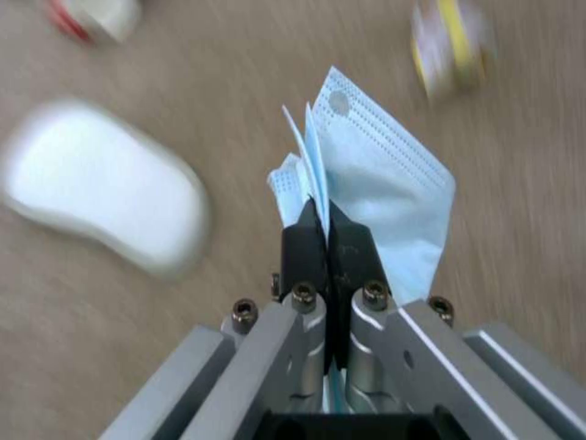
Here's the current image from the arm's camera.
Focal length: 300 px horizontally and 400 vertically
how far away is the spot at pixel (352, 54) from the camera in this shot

33.9 centimeters

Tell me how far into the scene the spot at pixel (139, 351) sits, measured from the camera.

25.3 centimeters

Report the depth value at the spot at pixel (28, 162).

32.7 centimeters

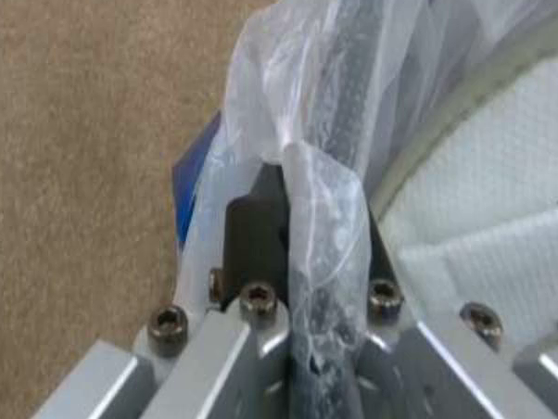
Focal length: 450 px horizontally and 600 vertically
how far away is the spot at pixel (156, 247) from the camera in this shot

38.3 centimeters

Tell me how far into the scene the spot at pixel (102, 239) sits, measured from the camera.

37.2 centimeters

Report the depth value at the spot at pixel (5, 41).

39.6 centimeters

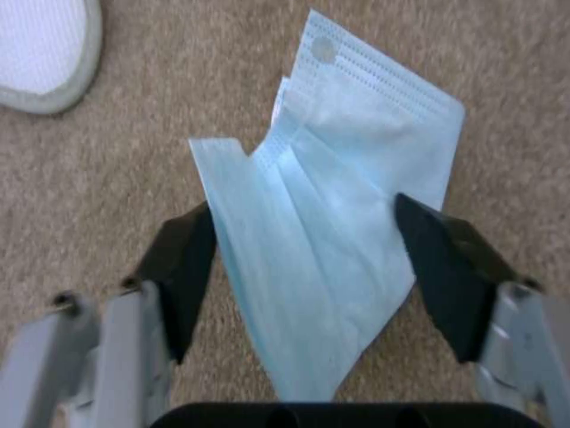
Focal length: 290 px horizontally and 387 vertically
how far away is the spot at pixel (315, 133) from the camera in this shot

14.5 centimeters

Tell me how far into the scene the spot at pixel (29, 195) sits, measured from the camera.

17.8 centimeters

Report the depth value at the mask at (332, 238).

13.3 centimeters

